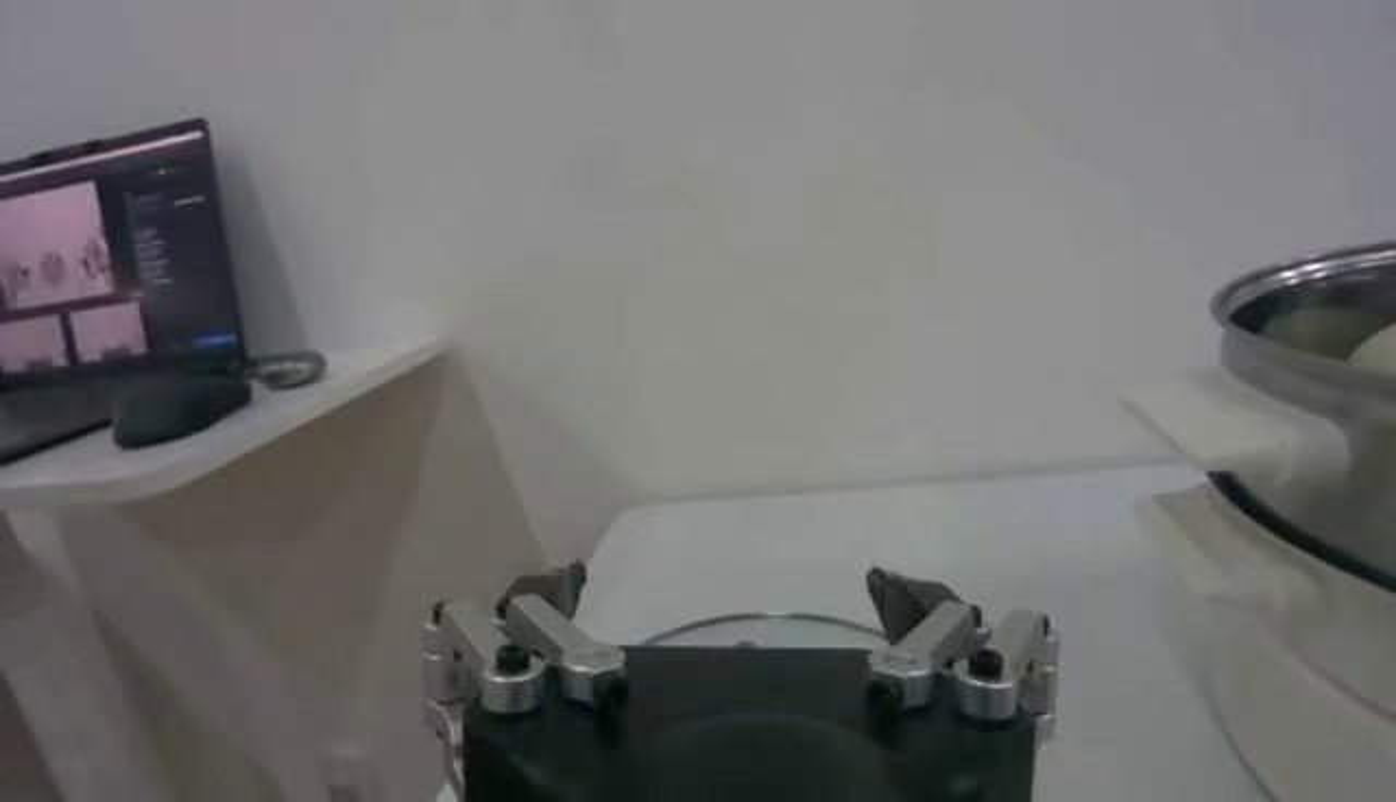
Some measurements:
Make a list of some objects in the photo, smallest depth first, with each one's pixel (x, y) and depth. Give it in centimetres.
1. white steamer pot: [1301, 650], 28.2 cm
2. black computer mouse: [158, 410], 52.5 cm
3. black computer mouse: [284, 371], 62.9 cm
4. laptop: [116, 258], 76.9 cm

